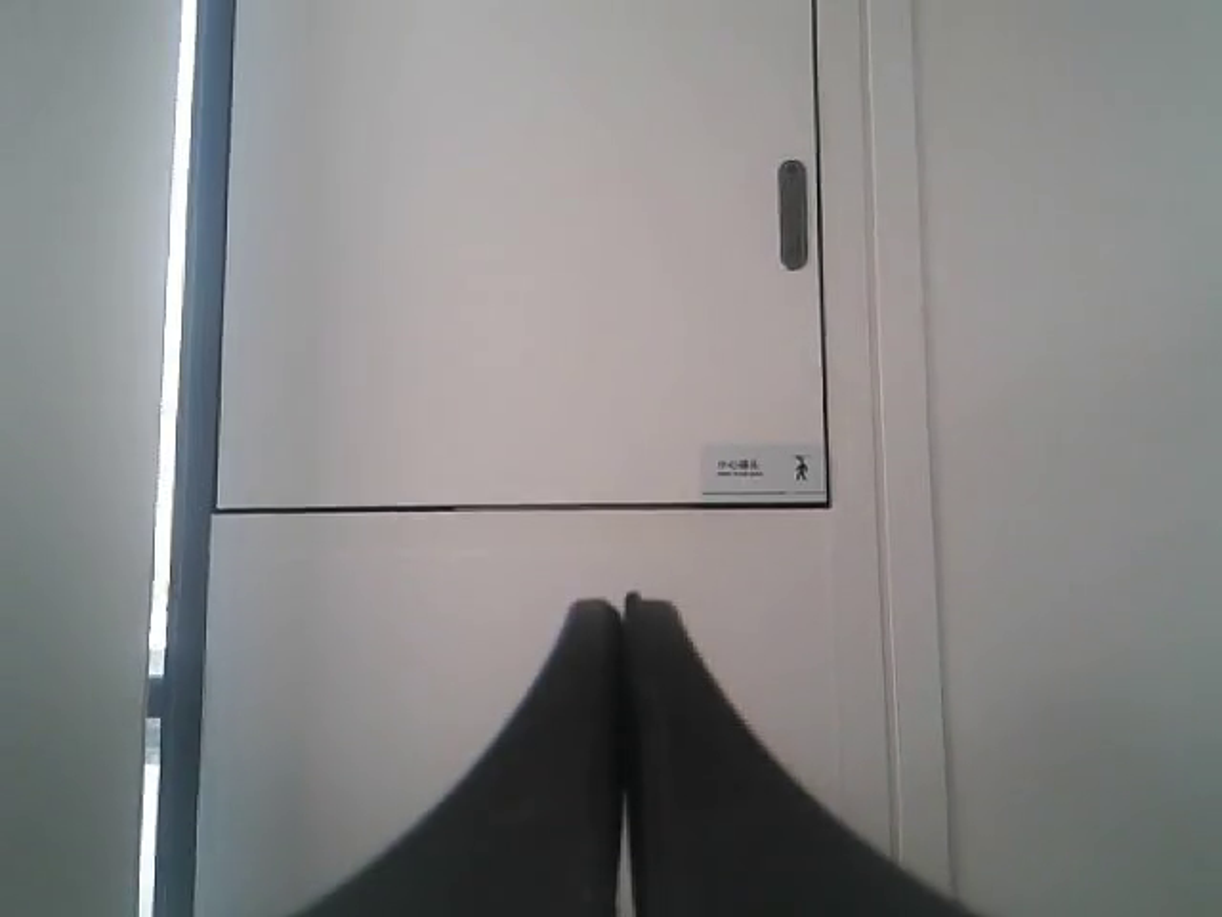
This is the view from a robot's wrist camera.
- Longest visible extent of the small sign? (in cm) Number only.
= 14.7
- Checking: how far is the small sign from my camera right now? (in cm) Number only.
= 112.1
- Would you mind estimating how wide the small sign is? (in cm) Number only.
= 6.8
